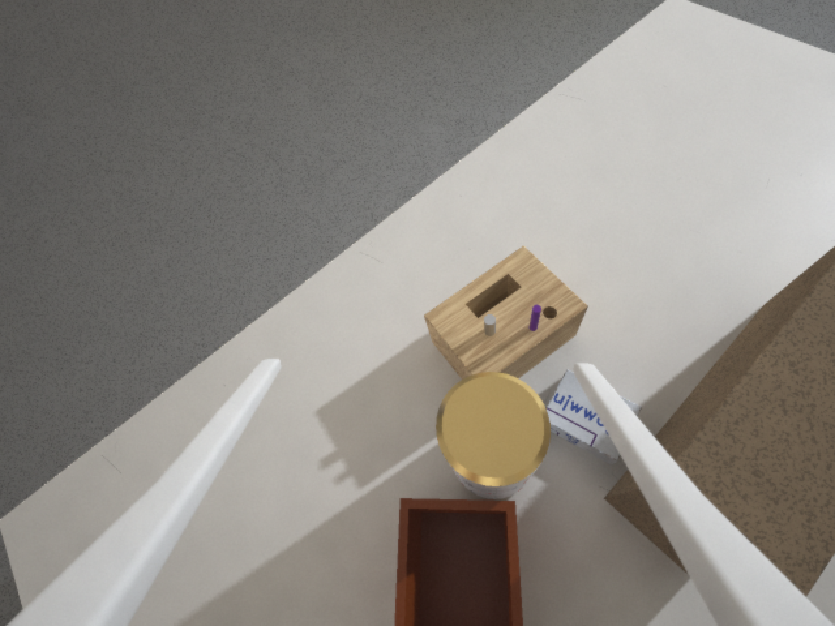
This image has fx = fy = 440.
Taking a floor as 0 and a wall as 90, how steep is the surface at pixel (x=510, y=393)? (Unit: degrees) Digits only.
0
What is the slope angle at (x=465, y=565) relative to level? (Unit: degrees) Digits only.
0
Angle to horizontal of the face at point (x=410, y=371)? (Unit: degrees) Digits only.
0
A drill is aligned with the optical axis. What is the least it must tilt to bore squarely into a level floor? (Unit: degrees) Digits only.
28
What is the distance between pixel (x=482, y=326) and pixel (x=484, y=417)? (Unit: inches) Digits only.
4
